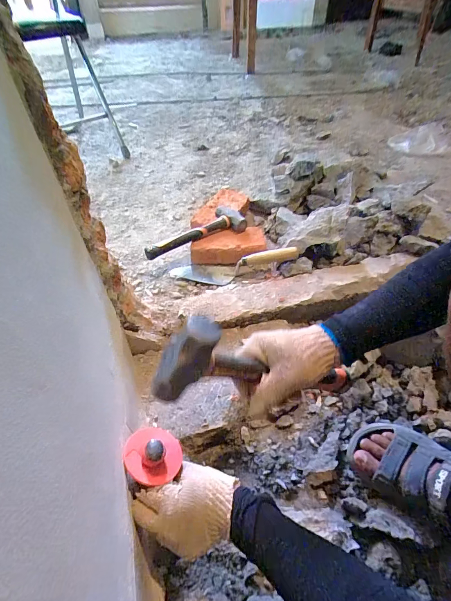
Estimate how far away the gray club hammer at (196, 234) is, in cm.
86.7
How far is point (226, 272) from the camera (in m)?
0.79
